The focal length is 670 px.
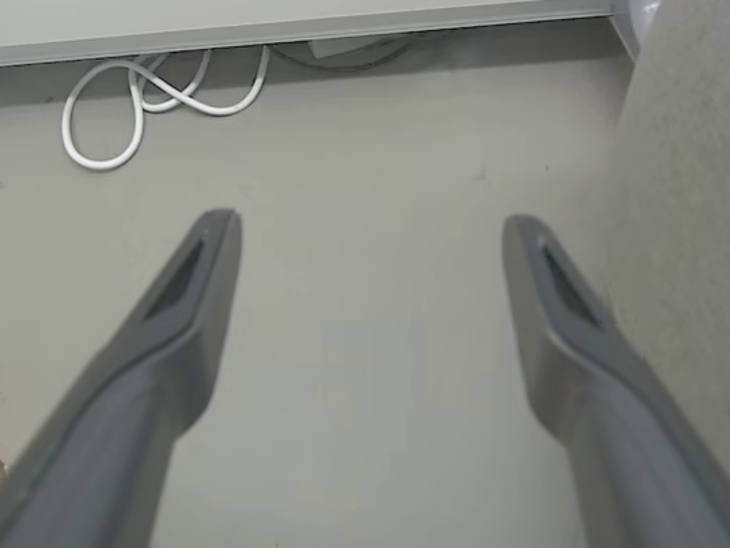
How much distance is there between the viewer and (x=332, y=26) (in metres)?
0.562

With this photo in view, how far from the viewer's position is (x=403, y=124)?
0.584m

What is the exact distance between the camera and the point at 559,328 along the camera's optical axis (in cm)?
8.3

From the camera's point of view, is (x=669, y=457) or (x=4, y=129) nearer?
(x=669, y=457)

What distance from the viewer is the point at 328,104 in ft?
2.002

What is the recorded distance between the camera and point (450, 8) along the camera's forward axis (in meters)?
0.547

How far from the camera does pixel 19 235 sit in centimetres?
55.1

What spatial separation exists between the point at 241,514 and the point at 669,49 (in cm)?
33.3

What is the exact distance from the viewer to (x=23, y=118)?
644 mm

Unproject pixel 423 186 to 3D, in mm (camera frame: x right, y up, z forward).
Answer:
(47, 71, 538)

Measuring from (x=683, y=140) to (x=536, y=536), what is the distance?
0.247 meters

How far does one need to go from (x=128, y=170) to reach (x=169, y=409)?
54.7 centimetres

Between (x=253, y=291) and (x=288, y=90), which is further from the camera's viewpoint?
(x=288, y=90)

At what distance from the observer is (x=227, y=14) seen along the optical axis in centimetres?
55.3

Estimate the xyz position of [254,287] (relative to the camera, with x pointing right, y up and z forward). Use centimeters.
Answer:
(-8.1, -0.9, 49.6)

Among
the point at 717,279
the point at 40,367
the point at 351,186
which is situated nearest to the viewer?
the point at 717,279

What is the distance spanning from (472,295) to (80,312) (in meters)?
0.287

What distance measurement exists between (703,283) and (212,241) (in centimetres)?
16.6

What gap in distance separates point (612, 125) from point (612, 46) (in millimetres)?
115

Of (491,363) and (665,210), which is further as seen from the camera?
(491,363)

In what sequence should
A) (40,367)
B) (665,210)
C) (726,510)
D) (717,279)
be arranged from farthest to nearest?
(40,367) > (665,210) > (717,279) > (726,510)

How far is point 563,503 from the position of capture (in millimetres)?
386

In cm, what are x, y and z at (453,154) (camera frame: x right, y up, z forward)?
(7.4, 10.2, 55.5)
